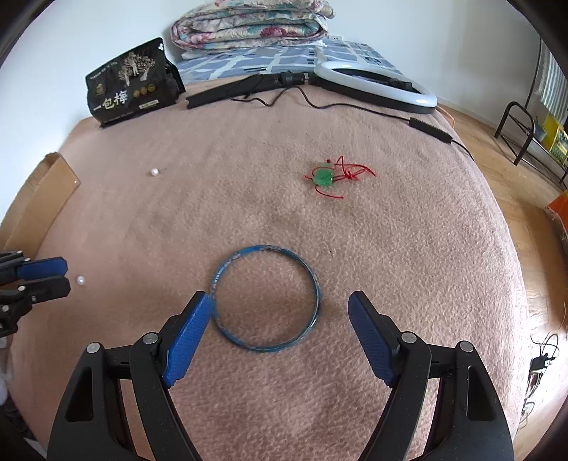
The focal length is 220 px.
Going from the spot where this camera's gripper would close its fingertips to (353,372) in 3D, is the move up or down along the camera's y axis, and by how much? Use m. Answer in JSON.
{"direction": "down", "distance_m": 0.042}

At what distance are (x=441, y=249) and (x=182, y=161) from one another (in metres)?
0.266

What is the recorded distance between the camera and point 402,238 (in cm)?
14.6

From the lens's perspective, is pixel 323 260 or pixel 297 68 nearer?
pixel 323 260

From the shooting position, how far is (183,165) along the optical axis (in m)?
0.211

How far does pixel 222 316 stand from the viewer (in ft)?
0.414

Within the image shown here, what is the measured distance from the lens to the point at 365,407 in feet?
0.294

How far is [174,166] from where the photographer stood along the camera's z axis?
21.3 centimetres

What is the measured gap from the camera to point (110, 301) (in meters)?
0.132

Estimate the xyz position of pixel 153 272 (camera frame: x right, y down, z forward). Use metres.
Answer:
(-0.095, 0.028, 0.144)

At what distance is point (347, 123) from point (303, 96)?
106mm

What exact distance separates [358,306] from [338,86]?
0.336 metres

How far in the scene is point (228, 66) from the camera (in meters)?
0.510

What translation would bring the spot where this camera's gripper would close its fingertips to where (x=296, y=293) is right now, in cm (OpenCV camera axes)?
(1.0, -0.1, 0.2)

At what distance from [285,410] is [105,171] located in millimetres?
352

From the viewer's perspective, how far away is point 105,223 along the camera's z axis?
178 mm

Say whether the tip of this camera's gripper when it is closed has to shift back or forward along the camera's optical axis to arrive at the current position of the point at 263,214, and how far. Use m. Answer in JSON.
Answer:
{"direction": "forward", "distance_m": 0.037}

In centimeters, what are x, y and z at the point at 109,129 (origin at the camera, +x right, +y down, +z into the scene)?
(-37.9, -23.7, 33.3)

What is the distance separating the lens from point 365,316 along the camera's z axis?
0.089m

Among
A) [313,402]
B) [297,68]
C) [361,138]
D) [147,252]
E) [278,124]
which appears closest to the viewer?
[313,402]

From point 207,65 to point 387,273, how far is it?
0.815m

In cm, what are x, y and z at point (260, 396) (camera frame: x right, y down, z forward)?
(-1.1, 9.1, 9.9)

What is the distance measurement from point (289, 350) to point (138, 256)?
0.452ft

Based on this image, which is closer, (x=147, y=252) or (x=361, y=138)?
(x=147, y=252)

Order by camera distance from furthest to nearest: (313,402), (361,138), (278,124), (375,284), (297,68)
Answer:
(297,68), (278,124), (361,138), (375,284), (313,402)

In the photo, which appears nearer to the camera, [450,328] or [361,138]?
[450,328]

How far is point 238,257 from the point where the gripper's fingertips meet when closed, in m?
0.041
